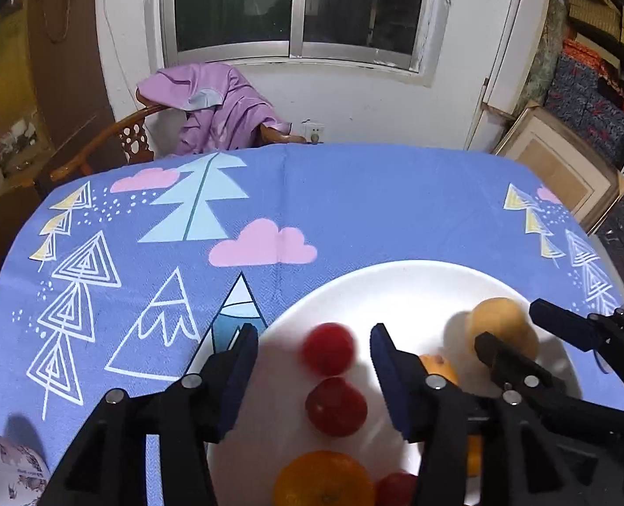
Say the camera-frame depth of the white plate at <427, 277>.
17cm, roughly.
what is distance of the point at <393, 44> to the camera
I'd estimate 88cm.
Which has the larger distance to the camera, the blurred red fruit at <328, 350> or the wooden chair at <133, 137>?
The wooden chair is more distant.
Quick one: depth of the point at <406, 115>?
I'd estimate 105cm.
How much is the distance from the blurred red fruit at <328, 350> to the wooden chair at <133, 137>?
Approximately 90cm.
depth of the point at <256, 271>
20cm from the camera.
